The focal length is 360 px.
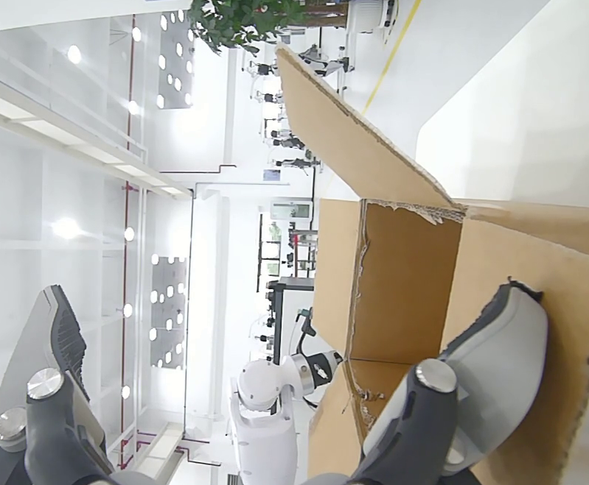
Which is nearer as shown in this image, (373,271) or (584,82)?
(584,82)

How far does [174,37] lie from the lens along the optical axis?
5465 millimetres

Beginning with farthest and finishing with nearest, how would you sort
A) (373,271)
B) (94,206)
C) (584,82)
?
(94,206) → (373,271) → (584,82)

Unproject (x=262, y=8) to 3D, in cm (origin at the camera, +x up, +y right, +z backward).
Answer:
(157.0, -21.8, -240.3)

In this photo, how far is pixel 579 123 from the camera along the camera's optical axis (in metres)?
0.354

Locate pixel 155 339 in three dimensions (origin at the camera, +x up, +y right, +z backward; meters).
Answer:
(-1.753, -2.392, -5.839)

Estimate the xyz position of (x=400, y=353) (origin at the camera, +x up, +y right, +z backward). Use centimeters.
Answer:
(-15.1, 13.5, -49.2)

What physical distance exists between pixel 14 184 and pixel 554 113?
4822 millimetres

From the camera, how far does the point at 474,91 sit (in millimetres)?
578

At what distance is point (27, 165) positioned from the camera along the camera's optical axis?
151.12 inches

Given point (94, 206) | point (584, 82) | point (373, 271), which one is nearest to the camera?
point (584, 82)

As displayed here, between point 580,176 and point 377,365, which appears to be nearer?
point 580,176

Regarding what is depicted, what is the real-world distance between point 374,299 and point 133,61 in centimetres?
595.9

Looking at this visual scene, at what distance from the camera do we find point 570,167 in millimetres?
365

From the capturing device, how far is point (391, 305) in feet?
1.614

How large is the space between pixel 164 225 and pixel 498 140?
583.5 cm

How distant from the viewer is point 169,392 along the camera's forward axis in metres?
5.902

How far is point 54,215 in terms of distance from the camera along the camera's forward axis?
418.1cm

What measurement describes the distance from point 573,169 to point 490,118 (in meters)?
0.189

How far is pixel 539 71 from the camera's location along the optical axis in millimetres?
415

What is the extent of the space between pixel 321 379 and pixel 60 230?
15.855ft

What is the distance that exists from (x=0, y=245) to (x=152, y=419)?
404.4 cm
